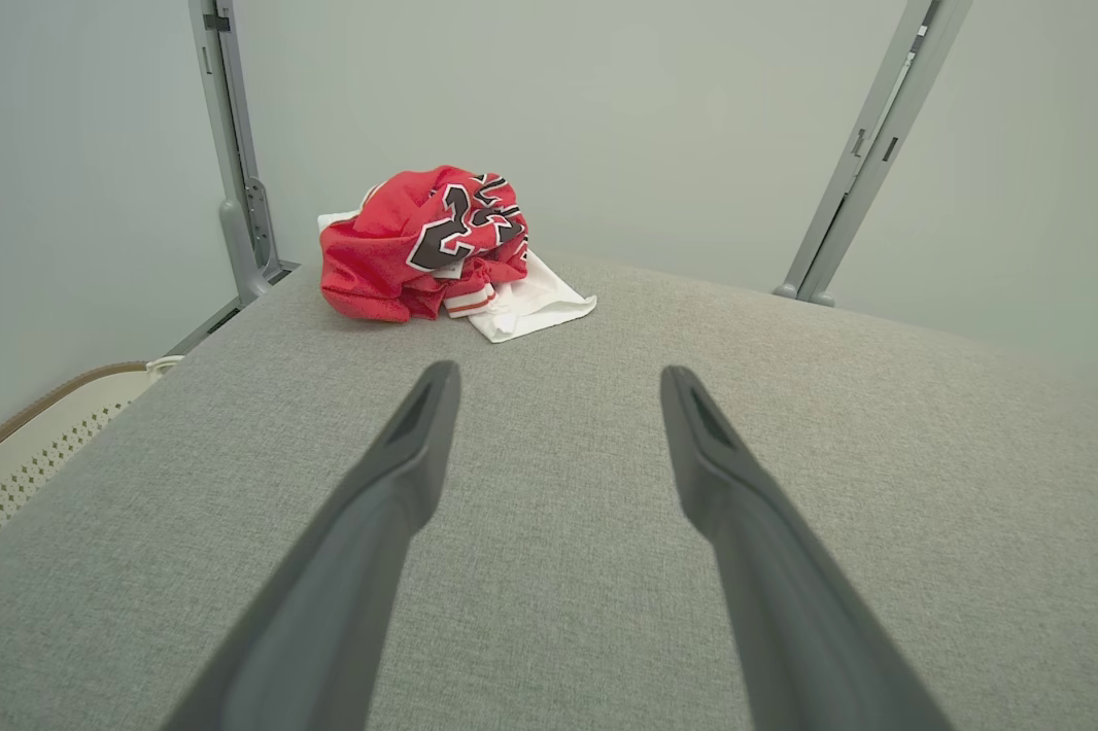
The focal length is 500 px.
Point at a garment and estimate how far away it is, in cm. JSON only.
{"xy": [437, 222], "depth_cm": 34.9}
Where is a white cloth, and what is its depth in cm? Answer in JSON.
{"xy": [538, 302], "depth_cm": 41.3}
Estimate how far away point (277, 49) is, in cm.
77.4
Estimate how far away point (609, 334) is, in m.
0.400
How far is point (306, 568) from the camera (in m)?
0.062
